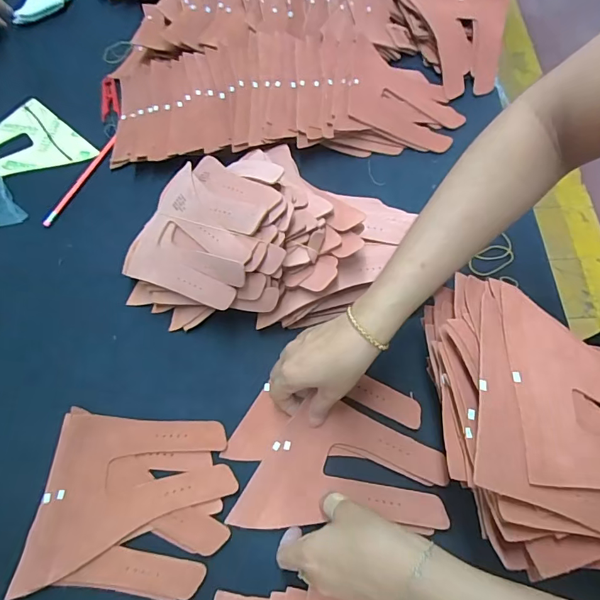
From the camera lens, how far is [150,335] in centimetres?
48.1

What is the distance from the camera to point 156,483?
41.2 cm

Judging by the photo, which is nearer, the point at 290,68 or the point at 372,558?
the point at 372,558

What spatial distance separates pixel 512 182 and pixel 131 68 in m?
0.566

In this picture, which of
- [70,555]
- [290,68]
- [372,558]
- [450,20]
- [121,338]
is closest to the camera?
[372,558]

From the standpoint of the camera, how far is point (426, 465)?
1.366ft

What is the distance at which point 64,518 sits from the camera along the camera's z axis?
0.398 meters

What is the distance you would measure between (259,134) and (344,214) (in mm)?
190

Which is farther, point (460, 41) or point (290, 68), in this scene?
point (460, 41)

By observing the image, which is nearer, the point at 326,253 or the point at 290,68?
the point at 326,253

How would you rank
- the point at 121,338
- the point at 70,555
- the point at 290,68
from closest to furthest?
1. the point at 70,555
2. the point at 121,338
3. the point at 290,68

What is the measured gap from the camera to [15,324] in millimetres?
483

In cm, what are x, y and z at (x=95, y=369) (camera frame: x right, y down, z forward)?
(-21.7, 7.4, 45.8)

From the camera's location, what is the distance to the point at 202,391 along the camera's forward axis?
18.04 inches

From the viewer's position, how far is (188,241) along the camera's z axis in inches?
17.45

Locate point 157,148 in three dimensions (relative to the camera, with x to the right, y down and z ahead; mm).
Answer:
(-181, -193, 549)

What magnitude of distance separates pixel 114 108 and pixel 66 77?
0.154 metres

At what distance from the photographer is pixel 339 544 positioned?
32.1 centimetres

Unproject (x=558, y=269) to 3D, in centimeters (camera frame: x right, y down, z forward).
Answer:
(81.3, -9.6, 135.5)

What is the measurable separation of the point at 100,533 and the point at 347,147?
0.516m

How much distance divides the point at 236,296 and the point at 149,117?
31.8cm

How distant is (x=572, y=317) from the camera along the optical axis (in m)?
1.279

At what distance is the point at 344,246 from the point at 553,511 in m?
0.269
